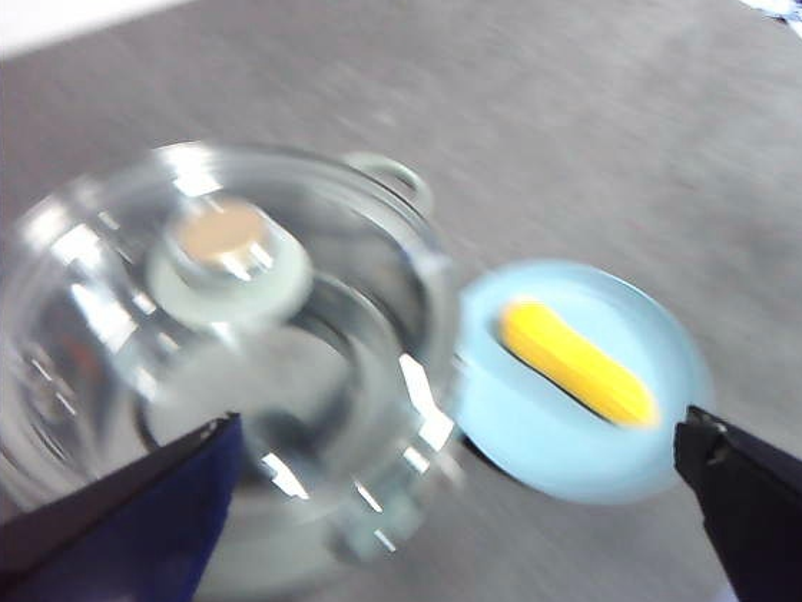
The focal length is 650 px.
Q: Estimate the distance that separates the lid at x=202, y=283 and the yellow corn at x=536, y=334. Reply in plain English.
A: The segment joining the lid at x=202, y=283 and the yellow corn at x=536, y=334 has a length of 0.254 m.
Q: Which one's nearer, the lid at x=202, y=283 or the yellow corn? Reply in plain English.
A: Of the yellow corn and the lid at x=202, y=283, the one nearer the lens is the lid.
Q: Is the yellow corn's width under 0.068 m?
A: Yes
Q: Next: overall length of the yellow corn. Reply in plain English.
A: The length of the yellow corn is about 0.138 m.
